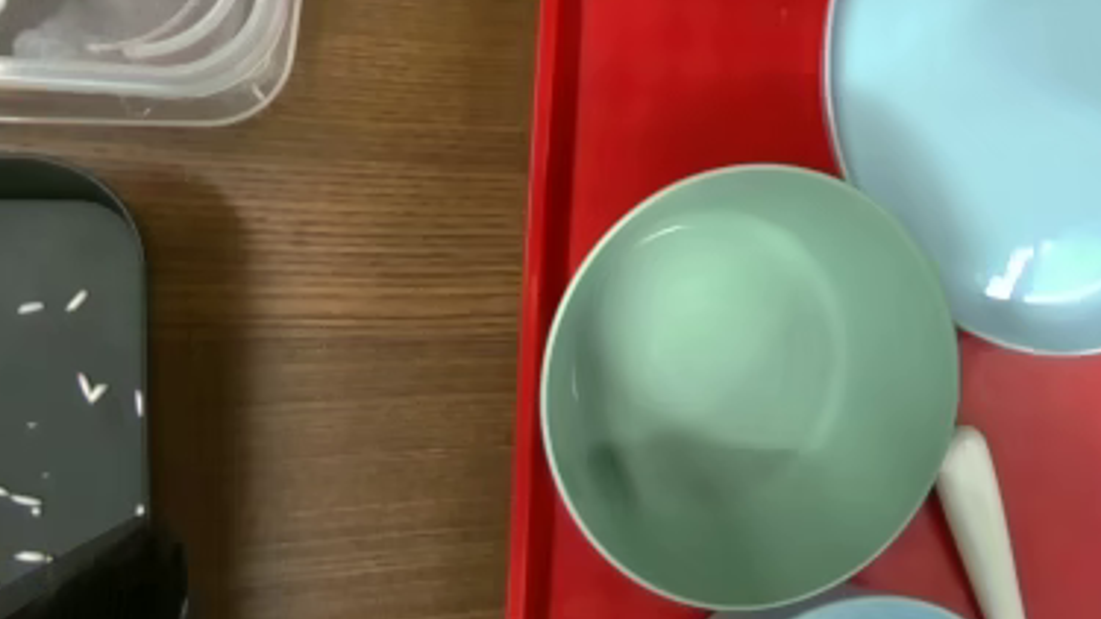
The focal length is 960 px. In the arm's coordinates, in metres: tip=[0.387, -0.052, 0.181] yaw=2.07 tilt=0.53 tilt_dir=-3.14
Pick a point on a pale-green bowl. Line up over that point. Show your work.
Pale-green bowl: at (753, 344)
Where the gripper would land: (480, 343)
Error right in the picture ≈ 0.084 m
Error up in the picture ≈ -0.003 m
Picture right, in the arm's axes = (cos(yaw), sin(yaw)) = (cos(2.07), sin(2.07)) = (-0.479, 0.878)
Picture up, in the arm's axes = (-sin(yaw), cos(yaw)) = (-0.878, -0.479)
Move = error right × picture right + error up × picture up = 0.084 × (-0.479, 0.878) + (-0.003) × (-0.878, -0.479) = (-0.038, 0.075) m
Target = tip + move = (0.387, -0.052) + (-0.038, 0.075) = (0.349, 0.023) m
Length of the move = √((-0.038)² + 0.075²) = 0.084 m
Lined up before the move (within 0.02 m)? 0.084 ≥ 0.02, so no
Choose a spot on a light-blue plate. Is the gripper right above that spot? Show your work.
Light-blue plate: at (1058, 30)
Where the gripper would land: (480, 343)
Error right in the picture ≈ 0.193 m
Error up in the picture ≈ 0.103 m
Picture right, in the arm's axes = (cos(yaw), sin(yaw)) = (cos(2.07), sin(2.07)) = (-0.479, 0.878)
Picture up, in the arm's axes = (-sin(yaw), cos(yaw)) = (-0.878, -0.479)
Move = error right × picture right + error up × picture up = 0.193 × (-0.479, 0.878) + 0.103 × (-0.878, -0.479) = (-0.183, 0.120) m
Target = tip + move = (0.387, -0.052) + (-0.183, 0.120) = (0.204, 0.068) m
Length of the move = √((-0.183)² + 0.120²) = 0.219 m
Lined up (within 0.02 m)? 0.219 ≥ 0.02, so no
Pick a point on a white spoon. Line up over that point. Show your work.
White spoon: at (967, 479)
Where the gripper would land: (480, 343)
Error right in the picture ≈ 0.158 m
Error up in the picture ≈ -0.047 m
Picture right, in the arm's axes = (cos(yaw), sin(yaw)) = (cos(2.07), sin(2.07)) = (-0.479, 0.878)
Picture up, in the arm's axes = (-sin(yaw), cos(yaw)) = (-0.878, -0.479)
Move = error right × picture right + error up × picture up = 0.158 × (-0.479, 0.878) + (-0.047) × (-0.878, -0.479) = (-0.034, 0.161) m
Target = tip + move = (0.387, -0.052) + (-0.034, 0.161) = (0.353, 0.109) m
Length of the move = √((-0.034)² + 0.161²) = 0.165 m
Lined up before the move (within 0.02 m)? 0.165 ≥ 0.02, so no
